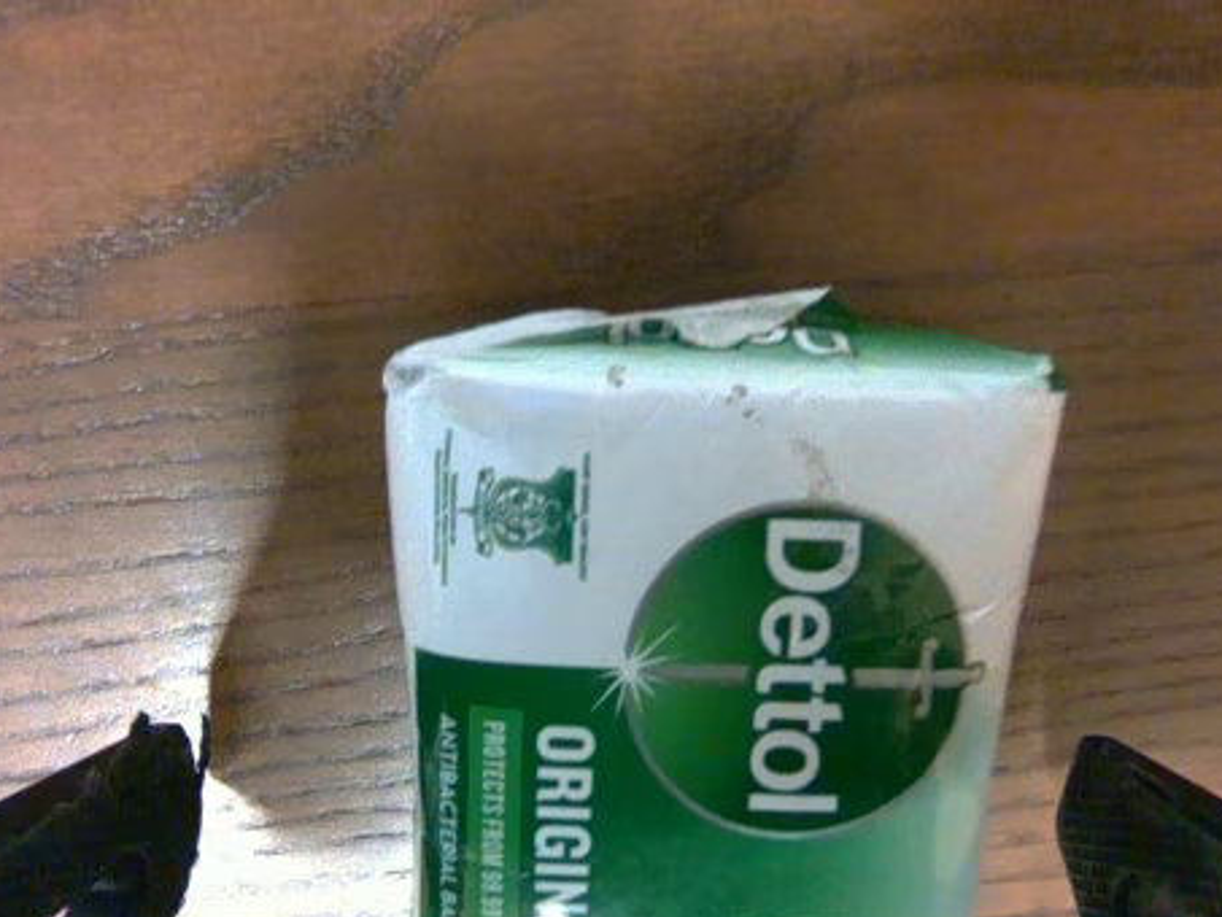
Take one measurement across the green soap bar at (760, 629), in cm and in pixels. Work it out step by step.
Real size ≈ 5.0 cm
Edges: (405, 629), (1015, 629)
Size in the image = 1015 - 405 = 610 px
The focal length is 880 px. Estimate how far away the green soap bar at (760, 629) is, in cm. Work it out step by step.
Depth = focal length * real size / size in the image = 880 * 5.0 / 610 = 7.2 cm
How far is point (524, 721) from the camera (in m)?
0.07
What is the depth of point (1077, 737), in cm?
10.2
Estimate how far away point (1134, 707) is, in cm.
10.2
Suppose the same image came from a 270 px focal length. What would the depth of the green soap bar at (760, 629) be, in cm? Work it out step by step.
Depth = focal length * real size / size in the image = 270 * 5.0 / 610 = 2.2 cm
